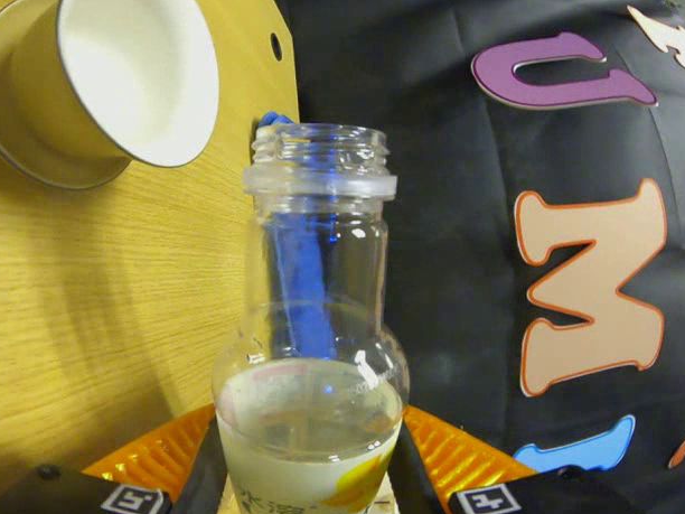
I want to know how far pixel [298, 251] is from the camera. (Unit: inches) approximately 3.5in
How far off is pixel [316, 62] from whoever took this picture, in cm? approximately 52.2cm
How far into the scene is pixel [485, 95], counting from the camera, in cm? approximately 46.5cm
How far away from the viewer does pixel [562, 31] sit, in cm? approximately 42.6cm
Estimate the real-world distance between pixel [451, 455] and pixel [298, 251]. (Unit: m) approximately 0.090m
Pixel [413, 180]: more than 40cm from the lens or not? yep
